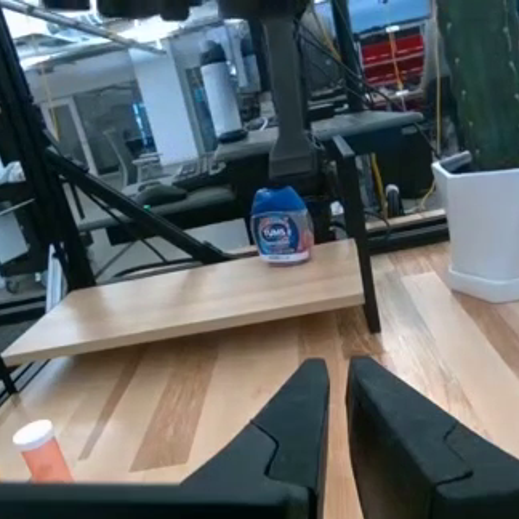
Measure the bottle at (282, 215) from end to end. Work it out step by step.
Actual span ≈ 9.8 cm
Endpoints: (282, 188), (282, 263)
Apparent span = 263 - 188 = 75 px
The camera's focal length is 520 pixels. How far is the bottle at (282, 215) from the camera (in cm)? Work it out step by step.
Distance from the camera = focal length * actual span / apparent span = 520 * 9.8 / 75 = 67.9 cm
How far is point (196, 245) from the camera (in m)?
0.80
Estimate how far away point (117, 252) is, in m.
0.89
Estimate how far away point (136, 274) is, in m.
0.82
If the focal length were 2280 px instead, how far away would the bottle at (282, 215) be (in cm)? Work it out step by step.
Distance from the camera = focal length * actual span / apparent span = 2280 * 9.8 / 75 = 297.9 cm
